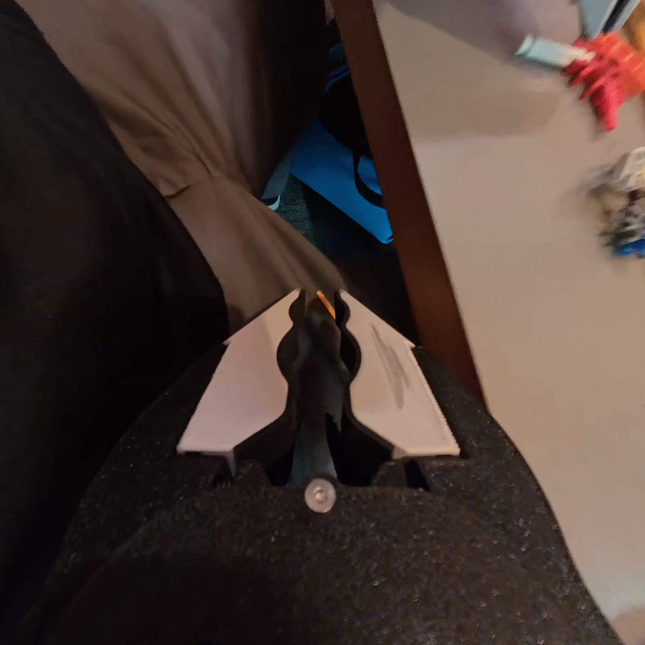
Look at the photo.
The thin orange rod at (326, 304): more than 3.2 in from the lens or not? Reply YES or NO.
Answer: YES
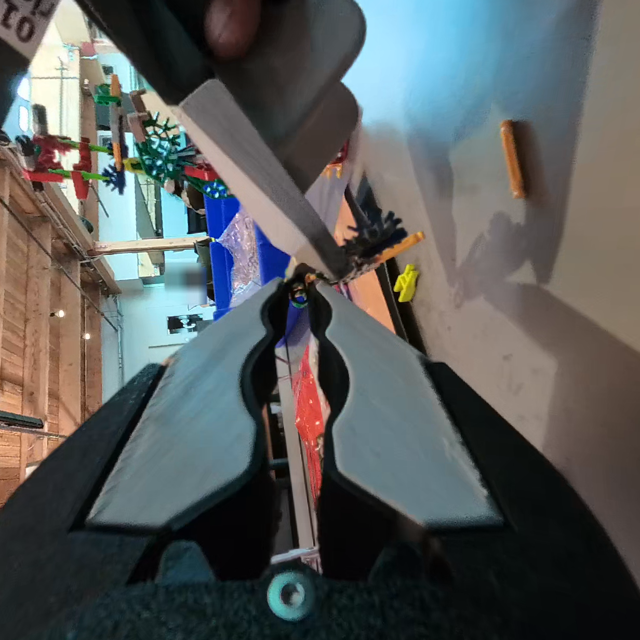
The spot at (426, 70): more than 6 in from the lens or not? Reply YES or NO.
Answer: YES
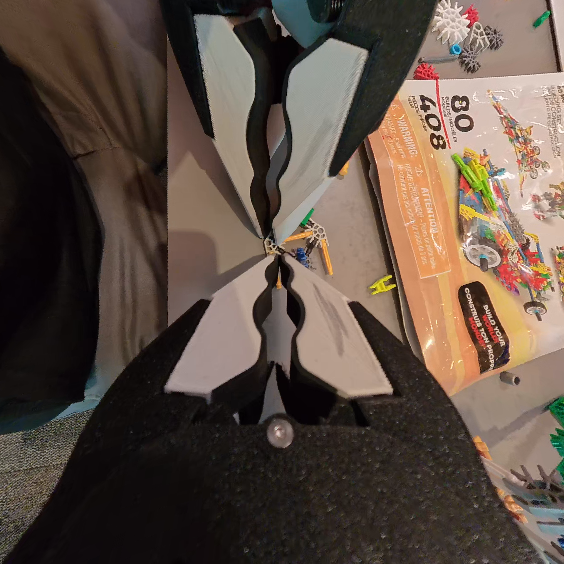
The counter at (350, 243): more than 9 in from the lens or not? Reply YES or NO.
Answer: NO
